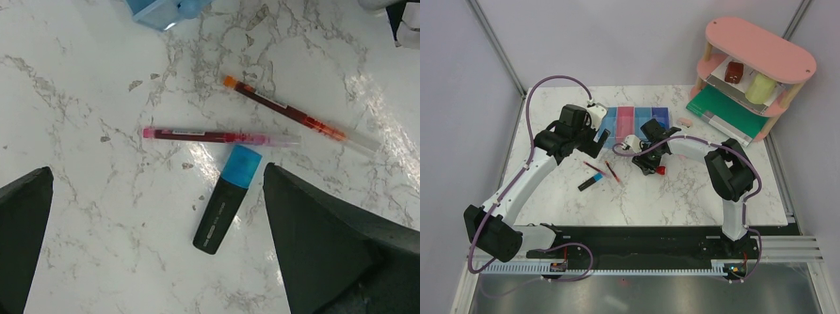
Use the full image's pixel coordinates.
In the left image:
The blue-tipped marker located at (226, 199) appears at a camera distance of 33.1 centimetres.
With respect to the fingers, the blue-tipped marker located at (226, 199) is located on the right.
